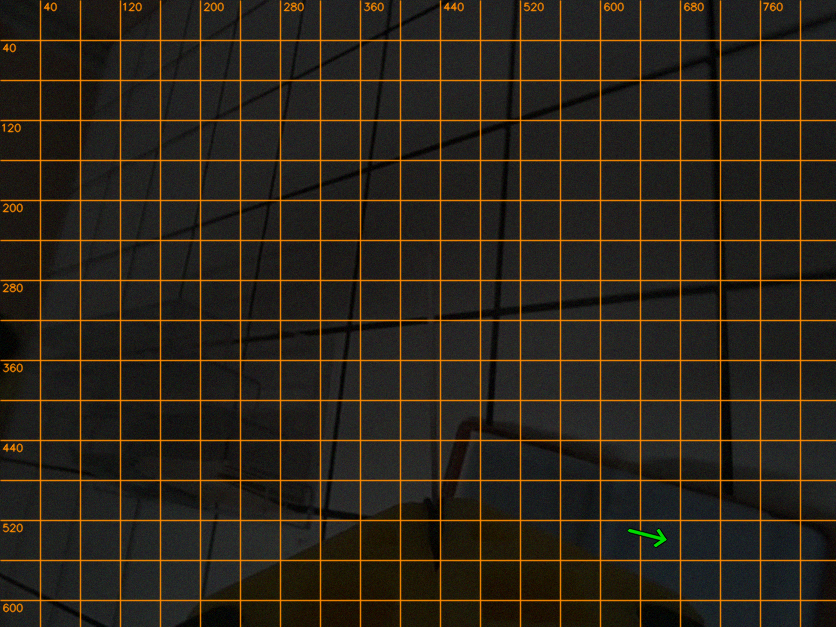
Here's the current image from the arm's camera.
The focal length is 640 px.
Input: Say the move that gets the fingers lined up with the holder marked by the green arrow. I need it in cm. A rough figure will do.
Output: 8 right; 9 down
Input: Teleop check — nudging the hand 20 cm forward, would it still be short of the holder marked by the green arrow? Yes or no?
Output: no
